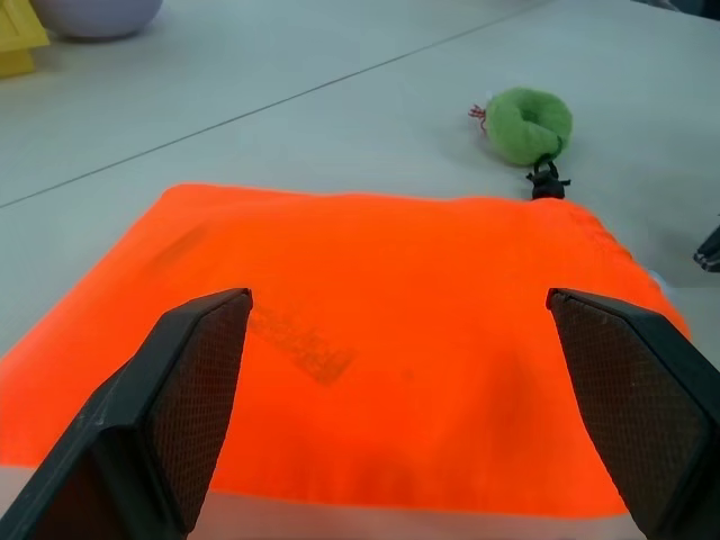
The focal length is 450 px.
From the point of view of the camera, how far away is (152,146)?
0.266m

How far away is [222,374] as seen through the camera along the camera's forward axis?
0.085m

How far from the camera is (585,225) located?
19.4cm

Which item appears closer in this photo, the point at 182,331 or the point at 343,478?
the point at 182,331

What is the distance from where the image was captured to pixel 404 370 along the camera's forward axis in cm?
12.6

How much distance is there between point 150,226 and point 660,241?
24.2cm

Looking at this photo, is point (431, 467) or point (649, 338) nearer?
point (649, 338)

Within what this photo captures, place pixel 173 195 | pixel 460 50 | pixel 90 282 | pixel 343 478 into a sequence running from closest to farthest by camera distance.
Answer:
pixel 343 478 < pixel 90 282 < pixel 173 195 < pixel 460 50

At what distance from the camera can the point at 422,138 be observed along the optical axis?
29.0cm

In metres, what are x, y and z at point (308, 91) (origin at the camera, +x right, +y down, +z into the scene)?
(-0.038, -0.136, 0.332)

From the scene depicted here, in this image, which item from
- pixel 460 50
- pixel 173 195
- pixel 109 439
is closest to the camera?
pixel 109 439

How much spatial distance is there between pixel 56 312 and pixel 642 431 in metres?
0.171

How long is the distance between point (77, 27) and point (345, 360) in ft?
1.298

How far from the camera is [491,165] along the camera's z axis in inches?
10.68

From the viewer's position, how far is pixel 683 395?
0.204ft

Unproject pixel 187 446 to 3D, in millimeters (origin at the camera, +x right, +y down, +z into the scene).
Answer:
(-27, 27, 68)

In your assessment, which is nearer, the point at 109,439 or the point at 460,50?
the point at 109,439

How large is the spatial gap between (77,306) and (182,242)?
43mm

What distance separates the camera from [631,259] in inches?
7.32

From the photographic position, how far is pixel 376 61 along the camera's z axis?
1.262 feet

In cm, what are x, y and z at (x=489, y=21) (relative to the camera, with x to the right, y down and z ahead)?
(14.6, -28.0, 49.2)

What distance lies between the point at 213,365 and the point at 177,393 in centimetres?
1.5
